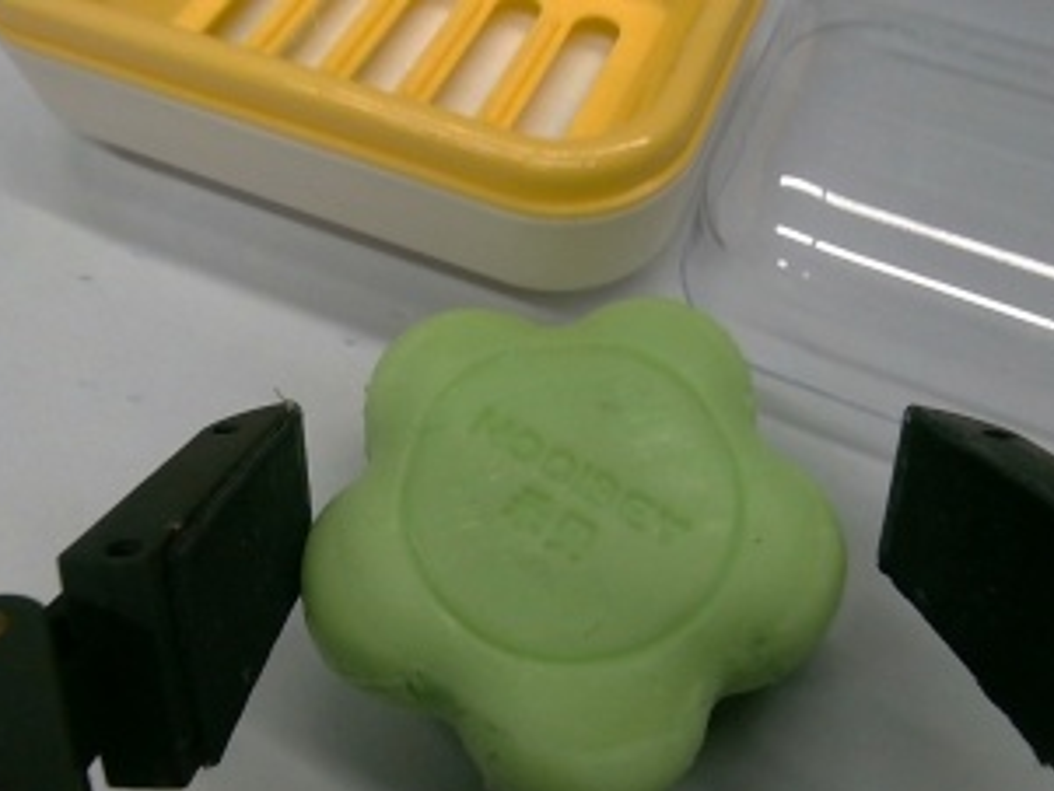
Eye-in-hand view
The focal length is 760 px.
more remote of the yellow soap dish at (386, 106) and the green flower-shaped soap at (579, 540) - The yellow soap dish
